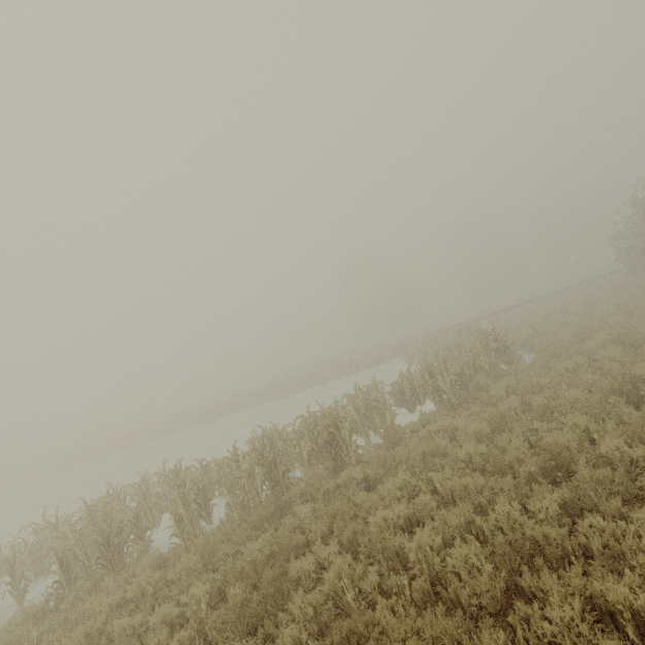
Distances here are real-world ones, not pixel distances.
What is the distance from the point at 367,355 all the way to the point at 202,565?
2547 centimetres

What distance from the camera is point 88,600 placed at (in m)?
6.72

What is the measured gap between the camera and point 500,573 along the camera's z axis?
435cm

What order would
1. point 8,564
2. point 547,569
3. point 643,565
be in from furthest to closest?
1. point 8,564
2. point 547,569
3. point 643,565

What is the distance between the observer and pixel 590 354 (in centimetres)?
1148

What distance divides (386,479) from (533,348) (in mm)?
14005

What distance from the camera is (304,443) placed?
409 inches

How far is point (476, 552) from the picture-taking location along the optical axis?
178 inches

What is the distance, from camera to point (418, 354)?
2334cm

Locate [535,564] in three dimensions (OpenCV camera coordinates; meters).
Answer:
(2.88, 3.27, 4.48)

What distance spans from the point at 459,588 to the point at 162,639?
14.9ft

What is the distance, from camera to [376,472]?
8.04 metres

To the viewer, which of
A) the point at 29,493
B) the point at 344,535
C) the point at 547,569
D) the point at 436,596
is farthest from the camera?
the point at 29,493

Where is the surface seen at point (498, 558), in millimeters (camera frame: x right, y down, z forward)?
(2307, 3095, 4346)

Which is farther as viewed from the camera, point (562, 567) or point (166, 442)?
point (166, 442)

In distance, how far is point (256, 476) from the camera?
29.9 ft

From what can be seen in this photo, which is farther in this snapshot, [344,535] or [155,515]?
[155,515]

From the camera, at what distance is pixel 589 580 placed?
3.73 meters

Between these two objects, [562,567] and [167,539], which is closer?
[562,567]

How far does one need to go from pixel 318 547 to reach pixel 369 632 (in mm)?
2080

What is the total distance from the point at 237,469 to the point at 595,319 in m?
18.9
